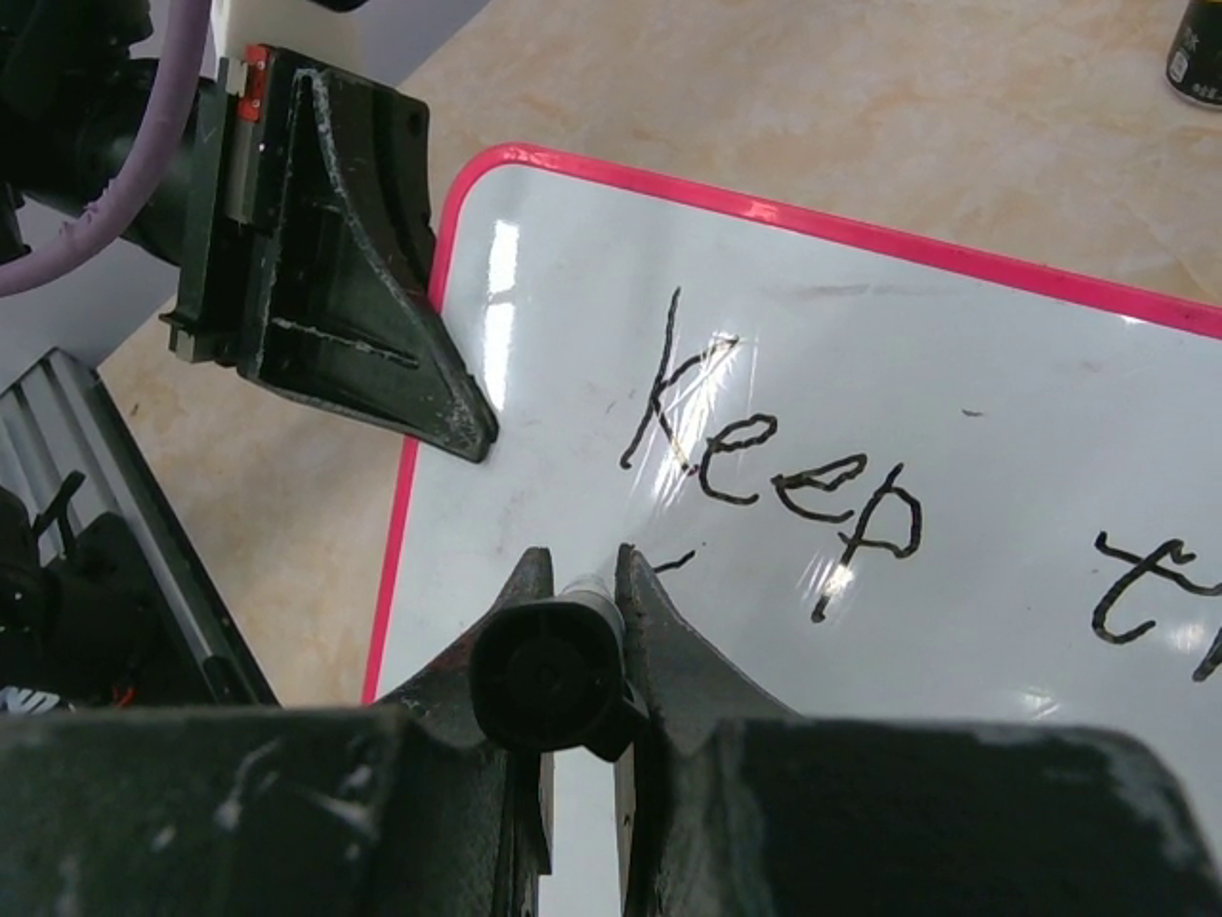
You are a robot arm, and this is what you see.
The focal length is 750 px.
Measured across, the marker located at [554, 679] comes to 16mm.
The distance of the whiteboard located at [993, 383] from the marker located at [554, 679] is about 137mm.
